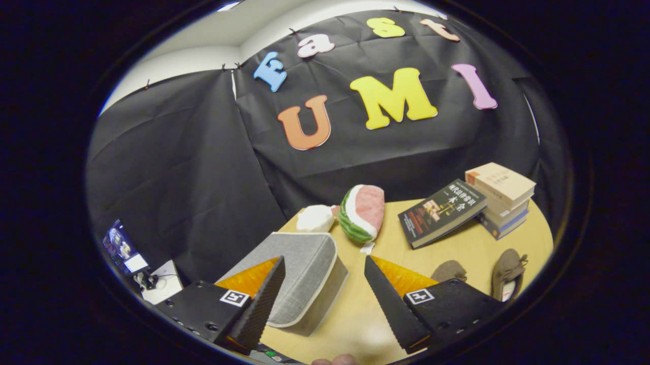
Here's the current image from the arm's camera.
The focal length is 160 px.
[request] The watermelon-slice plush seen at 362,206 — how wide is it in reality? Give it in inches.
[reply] The watermelon-slice plush seen at 362,206: about 5.7 in.
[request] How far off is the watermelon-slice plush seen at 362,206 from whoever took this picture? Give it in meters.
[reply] 0.522 m or so.
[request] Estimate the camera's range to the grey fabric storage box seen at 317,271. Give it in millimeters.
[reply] Depth: 284 mm.
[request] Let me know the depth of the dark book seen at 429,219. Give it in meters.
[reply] 0.416 m.
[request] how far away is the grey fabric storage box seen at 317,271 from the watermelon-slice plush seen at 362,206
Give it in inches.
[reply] My estimate is 11.7 in.
